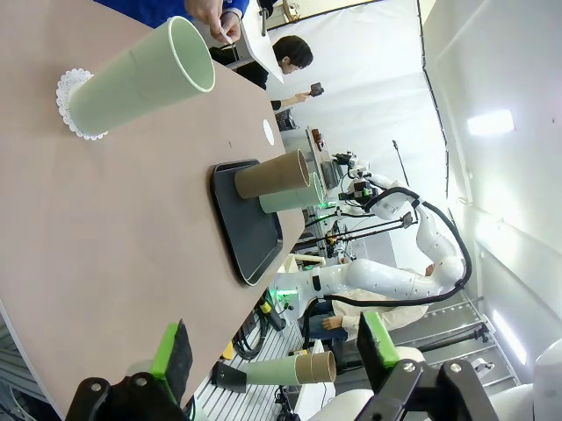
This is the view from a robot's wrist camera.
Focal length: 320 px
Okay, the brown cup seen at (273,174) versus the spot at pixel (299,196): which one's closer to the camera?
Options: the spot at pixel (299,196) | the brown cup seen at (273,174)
the brown cup seen at (273,174)
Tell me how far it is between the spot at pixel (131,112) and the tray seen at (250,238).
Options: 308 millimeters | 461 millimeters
461 millimeters
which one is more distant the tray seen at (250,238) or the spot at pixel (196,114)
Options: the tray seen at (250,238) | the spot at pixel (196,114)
the tray seen at (250,238)
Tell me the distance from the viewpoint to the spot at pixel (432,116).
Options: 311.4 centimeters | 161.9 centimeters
311.4 centimeters
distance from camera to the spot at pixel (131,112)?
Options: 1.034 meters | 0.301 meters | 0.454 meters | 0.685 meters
0.301 meters
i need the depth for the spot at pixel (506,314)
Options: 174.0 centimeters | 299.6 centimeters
299.6 centimeters
